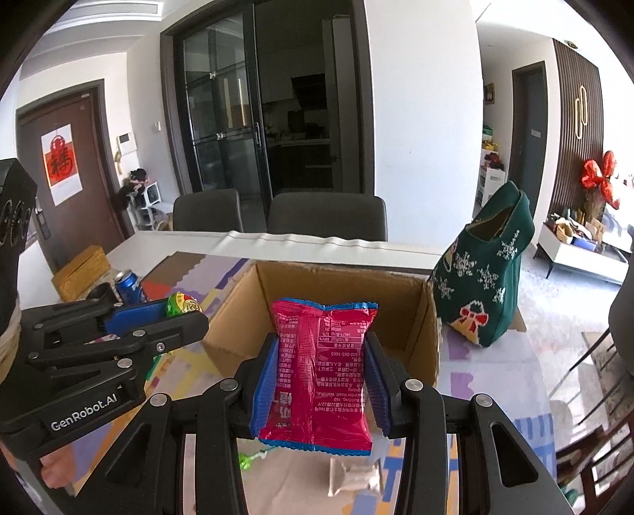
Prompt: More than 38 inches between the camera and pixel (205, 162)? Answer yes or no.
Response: yes

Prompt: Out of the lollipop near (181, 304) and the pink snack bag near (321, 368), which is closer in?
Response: The pink snack bag.

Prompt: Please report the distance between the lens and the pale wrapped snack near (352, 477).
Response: 7.7 inches or so.

